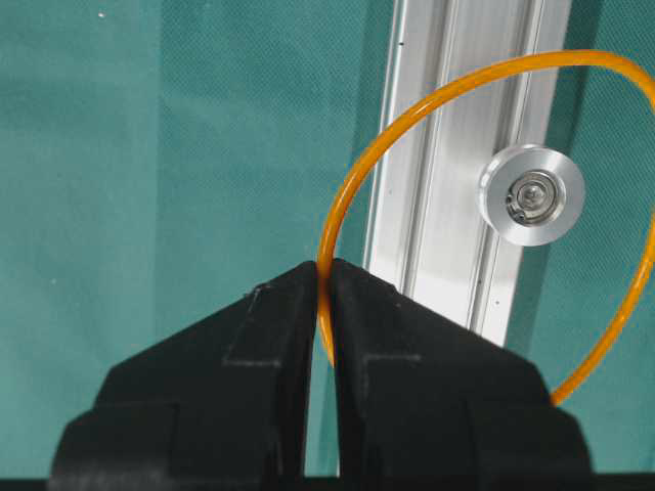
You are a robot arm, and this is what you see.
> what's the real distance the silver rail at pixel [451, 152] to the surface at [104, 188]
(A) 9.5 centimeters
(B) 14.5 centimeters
B
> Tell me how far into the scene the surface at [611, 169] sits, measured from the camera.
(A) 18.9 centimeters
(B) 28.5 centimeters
B
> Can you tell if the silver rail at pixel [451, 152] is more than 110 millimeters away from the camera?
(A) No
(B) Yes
B
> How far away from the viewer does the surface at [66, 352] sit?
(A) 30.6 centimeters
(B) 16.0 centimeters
A
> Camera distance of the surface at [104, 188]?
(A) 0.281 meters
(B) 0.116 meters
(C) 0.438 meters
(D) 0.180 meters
A
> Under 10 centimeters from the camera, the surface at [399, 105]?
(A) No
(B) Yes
A
